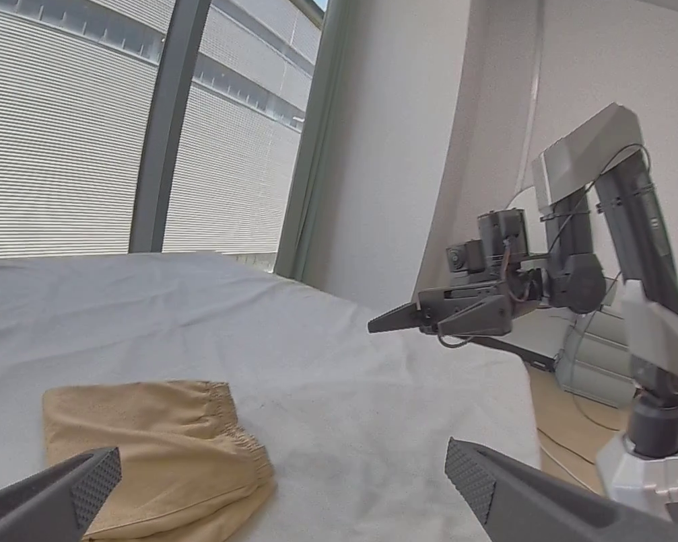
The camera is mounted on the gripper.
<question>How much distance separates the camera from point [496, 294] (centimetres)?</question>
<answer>Somewhere near 30.8cm.</answer>
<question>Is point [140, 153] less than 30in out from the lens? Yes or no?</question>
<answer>no</answer>
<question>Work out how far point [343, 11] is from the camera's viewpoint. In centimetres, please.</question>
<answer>The camera is 199.0cm from point [343, 11].</answer>
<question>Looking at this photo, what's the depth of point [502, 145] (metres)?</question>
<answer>Somewhere near 2.481m.</answer>
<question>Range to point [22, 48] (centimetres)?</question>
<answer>Approximately 73.4cm.</answer>
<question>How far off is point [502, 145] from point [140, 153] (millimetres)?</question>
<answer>Estimated: 2433mm.</answer>
